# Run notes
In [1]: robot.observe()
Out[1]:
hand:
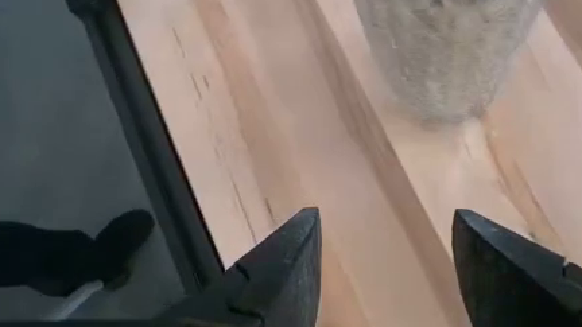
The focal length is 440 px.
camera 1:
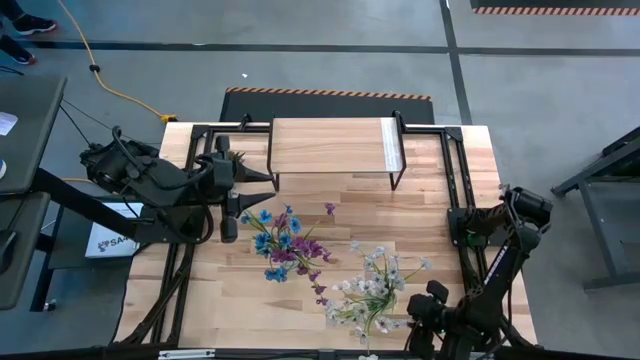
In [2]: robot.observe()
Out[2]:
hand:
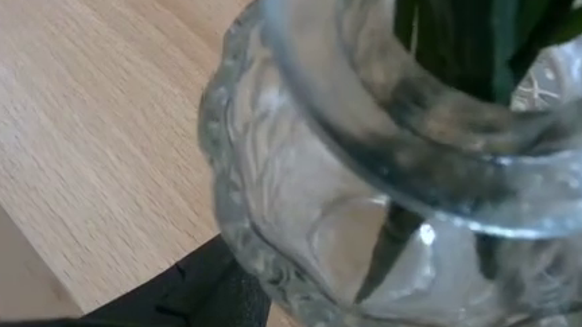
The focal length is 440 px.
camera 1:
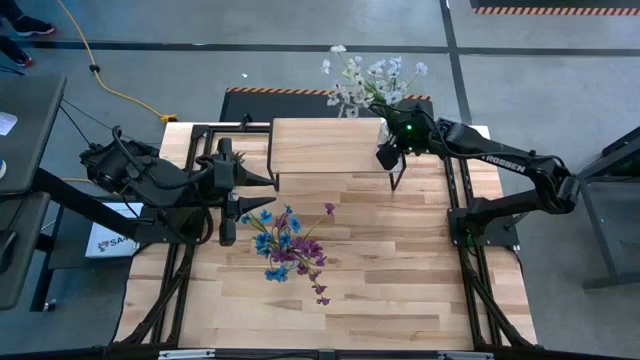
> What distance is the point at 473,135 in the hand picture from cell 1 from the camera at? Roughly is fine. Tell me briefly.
Depth: 0.18 m.
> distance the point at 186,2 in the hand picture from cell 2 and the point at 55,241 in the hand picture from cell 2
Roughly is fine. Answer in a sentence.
It comes to 0.19 m.
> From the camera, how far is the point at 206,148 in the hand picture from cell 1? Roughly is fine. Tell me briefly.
About 0.22 m from the camera.
